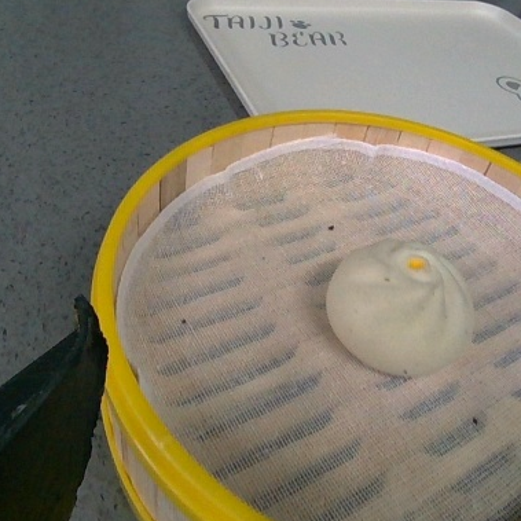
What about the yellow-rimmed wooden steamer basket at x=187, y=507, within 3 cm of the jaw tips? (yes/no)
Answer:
No.
